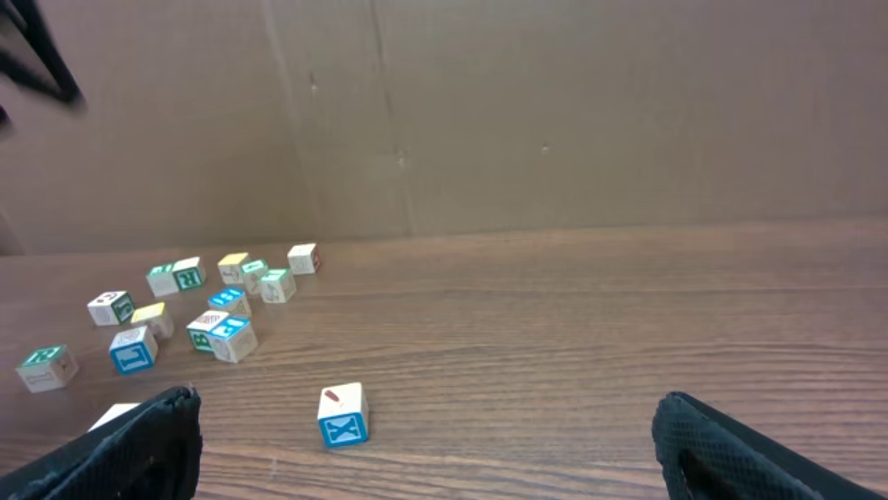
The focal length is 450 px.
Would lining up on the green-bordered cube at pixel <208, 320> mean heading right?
No.
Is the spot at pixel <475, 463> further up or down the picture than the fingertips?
Down.
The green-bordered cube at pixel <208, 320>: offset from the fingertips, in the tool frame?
Left by 9.3 inches, down by 7.2 inches and forward by 12.1 inches.
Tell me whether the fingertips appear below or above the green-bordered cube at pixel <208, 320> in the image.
Below.
